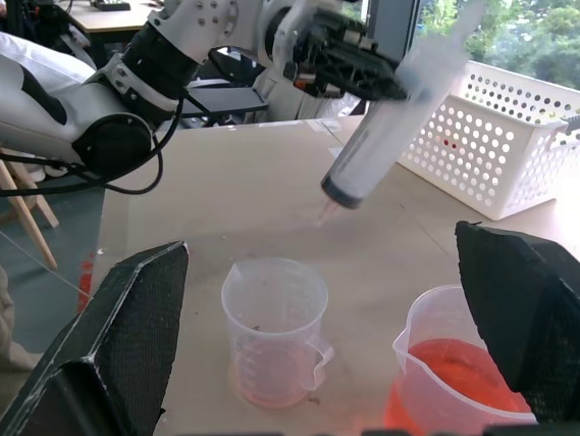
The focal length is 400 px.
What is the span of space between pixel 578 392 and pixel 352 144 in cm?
24.3

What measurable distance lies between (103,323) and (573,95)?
2.000 ft

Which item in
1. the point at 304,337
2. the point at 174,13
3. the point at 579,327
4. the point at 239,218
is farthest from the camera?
the point at 239,218

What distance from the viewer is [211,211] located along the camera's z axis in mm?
496

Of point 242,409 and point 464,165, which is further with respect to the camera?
point 464,165

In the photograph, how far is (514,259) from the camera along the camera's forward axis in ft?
0.25

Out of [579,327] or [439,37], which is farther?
[439,37]

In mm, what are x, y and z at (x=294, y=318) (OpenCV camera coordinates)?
(3, 78, 308)

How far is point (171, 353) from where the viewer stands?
8.3 centimetres

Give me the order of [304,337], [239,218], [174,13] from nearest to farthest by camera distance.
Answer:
[304,337]
[174,13]
[239,218]

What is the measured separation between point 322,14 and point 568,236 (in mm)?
390

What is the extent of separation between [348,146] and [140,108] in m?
0.18

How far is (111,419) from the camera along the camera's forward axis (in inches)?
2.43

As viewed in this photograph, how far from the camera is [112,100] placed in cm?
33.3

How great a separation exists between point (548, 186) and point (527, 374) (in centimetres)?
51.2

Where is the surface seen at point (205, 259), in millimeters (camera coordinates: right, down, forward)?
(-89, 45, 419)

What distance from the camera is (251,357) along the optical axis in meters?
0.27

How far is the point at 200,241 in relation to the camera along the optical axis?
1.460 feet

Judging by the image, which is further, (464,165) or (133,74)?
(464,165)

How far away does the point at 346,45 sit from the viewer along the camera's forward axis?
284mm

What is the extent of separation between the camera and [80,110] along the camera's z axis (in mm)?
319

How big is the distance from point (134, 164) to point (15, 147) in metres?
0.09

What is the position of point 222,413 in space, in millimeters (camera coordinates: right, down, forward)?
(-48, 141, 283)
